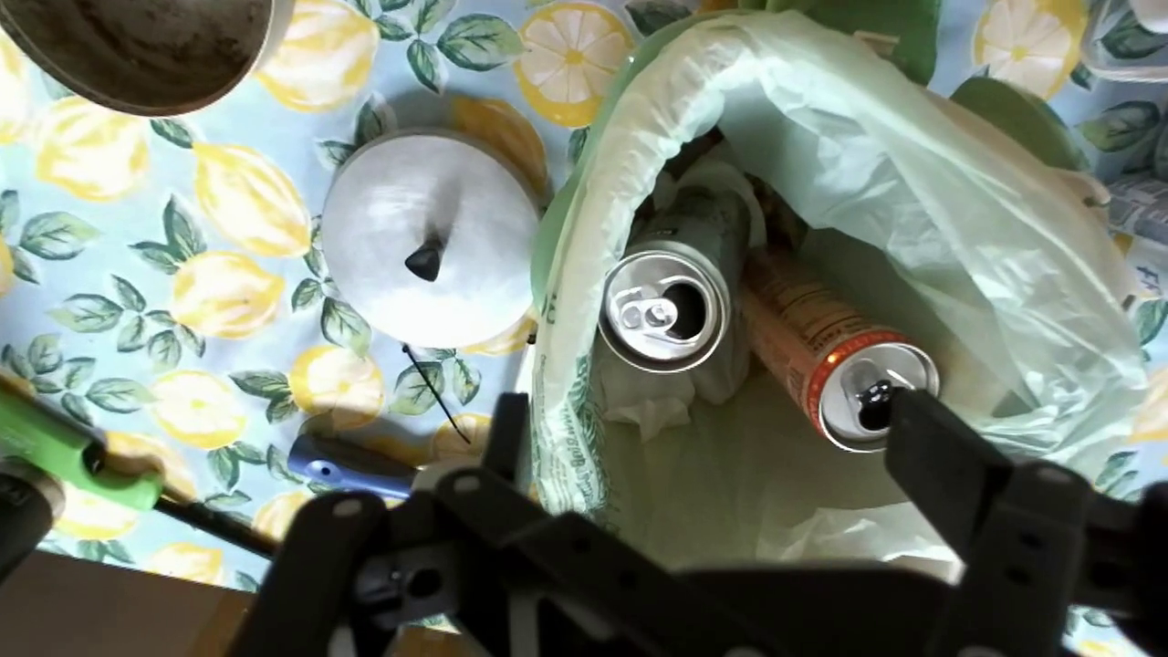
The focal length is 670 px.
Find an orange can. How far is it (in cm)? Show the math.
Pixel: (837, 357)
Endpoints: (787, 389), (855, 309)
Size in pixels = √((855 − 787)² + (389 − 309)²) = 105 px
Actual size ≈ 4.7 cm
Distance from the camera = focal length × actual size ÷ size in pixels = 670 × 4.7 ÷ 105 = 30.0 cm
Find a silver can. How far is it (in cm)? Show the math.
Pixel: (671, 281)
Endpoints: (617, 263), (731, 292)
Size in pixels = √((731 − 617)² + (292 − 263)²) = 118 px
Actual size ≈ 4.7 cm
Distance from the camera = focal length × actual size ÷ size in pixels = 670 × 4.7 ÷ 118 = 26.7 cm
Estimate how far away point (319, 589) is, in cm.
8.9
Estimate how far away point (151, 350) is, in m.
0.507
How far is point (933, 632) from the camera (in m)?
0.076
